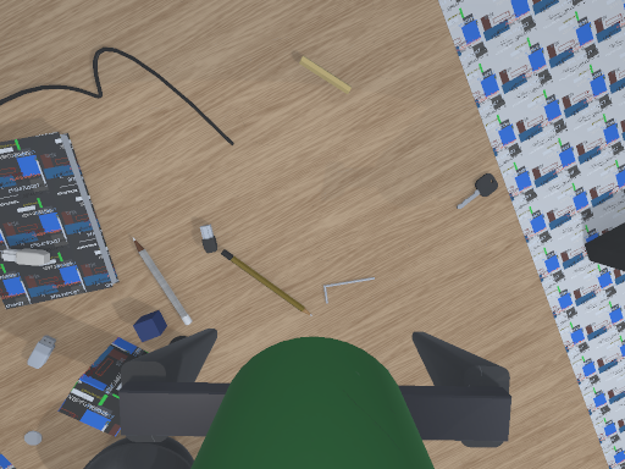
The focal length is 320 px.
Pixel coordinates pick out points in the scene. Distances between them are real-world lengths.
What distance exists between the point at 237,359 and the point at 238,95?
0.328 m

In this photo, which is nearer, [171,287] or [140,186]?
[140,186]

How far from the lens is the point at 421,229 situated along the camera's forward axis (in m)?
0.416

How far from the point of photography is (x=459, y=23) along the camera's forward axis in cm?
124.3

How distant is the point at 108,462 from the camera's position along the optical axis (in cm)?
42.1

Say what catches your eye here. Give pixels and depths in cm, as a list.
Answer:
- hex key [343, 283]: 41.8 cm
- pencil [264, 281]: 40.1 cm
- plug [208, 238]: 37.9 cm
- block [150, 326]: 38.1 cm
- box [101, 389]: 32.9 cm

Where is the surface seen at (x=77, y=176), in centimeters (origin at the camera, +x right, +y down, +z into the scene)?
(-25.7, -6.4, 35.4)

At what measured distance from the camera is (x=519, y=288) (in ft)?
1.473

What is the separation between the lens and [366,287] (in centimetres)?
42.5

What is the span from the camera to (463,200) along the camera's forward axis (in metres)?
0.414

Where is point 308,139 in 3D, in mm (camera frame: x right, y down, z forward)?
(-5, -111, 378)

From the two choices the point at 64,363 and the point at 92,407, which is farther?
the point at 64,363

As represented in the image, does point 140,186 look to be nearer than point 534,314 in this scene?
Yes

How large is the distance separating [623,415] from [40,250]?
2.596 m

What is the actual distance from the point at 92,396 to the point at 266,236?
0.799 feet

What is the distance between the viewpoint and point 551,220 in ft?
4.779

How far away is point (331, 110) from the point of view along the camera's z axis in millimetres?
374

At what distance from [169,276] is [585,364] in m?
2.093
